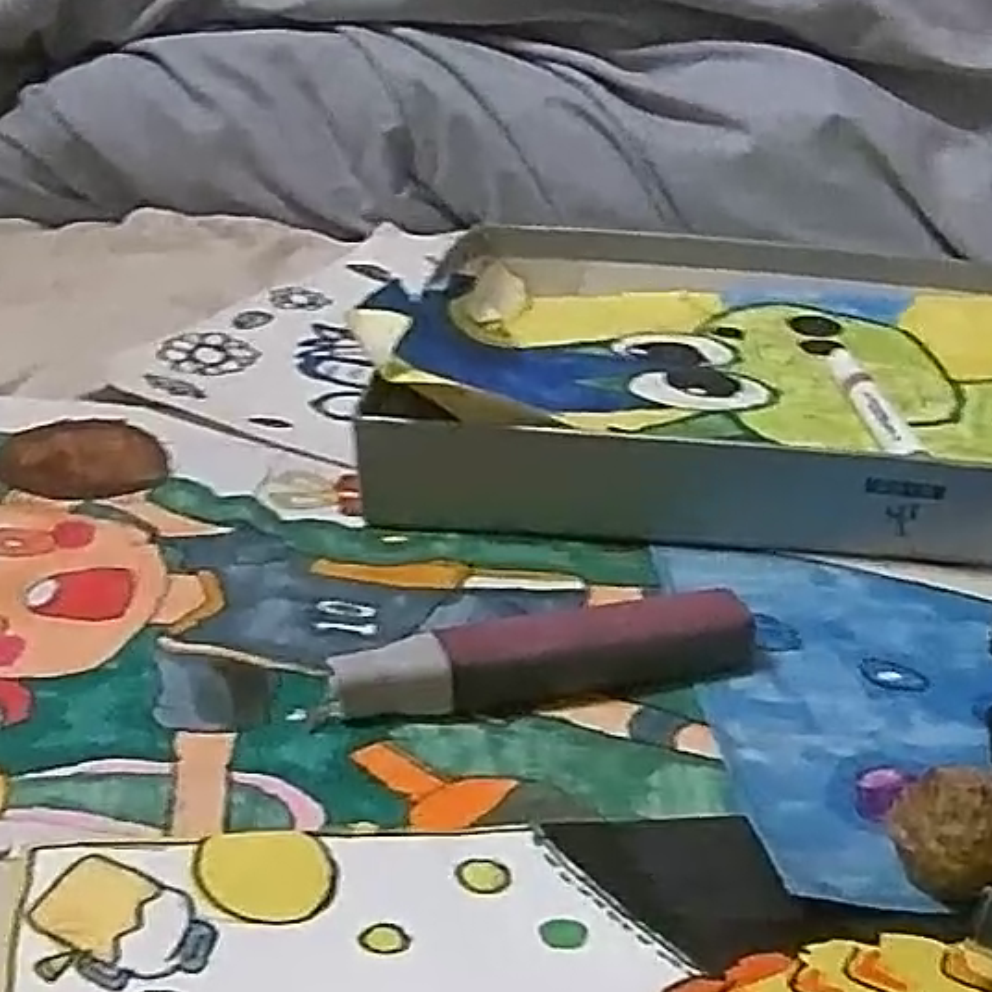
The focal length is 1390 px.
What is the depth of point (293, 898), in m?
0.274
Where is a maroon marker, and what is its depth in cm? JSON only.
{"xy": [687, 635], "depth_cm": 36.5}
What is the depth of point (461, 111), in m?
0.686
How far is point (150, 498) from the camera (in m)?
0.438
